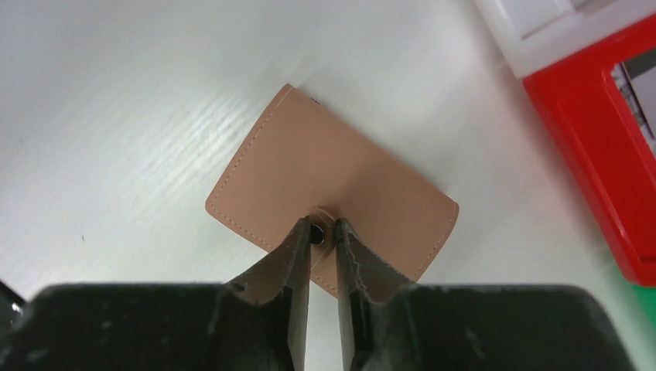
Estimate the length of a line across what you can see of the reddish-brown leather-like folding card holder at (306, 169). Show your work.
Physical size ≈ 10.9 cm
Opposite edges: (242, 144), (424, 269)
Size in pixels = √((424 - 242)² + (269 - 144)²) = 221 px
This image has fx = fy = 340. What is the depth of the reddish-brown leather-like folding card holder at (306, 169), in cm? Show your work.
Distance = focal length × physical size / size in pixels = 340 × 10.9 / 221 = 16.8 cm
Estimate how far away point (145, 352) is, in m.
0.03
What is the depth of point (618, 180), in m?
0.15
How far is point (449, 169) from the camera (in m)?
0.18
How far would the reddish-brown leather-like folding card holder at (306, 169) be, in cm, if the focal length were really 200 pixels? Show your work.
Distance = focal length × physical size / size in pixels = 200 × 10.9 / 221 = 9.9 cm
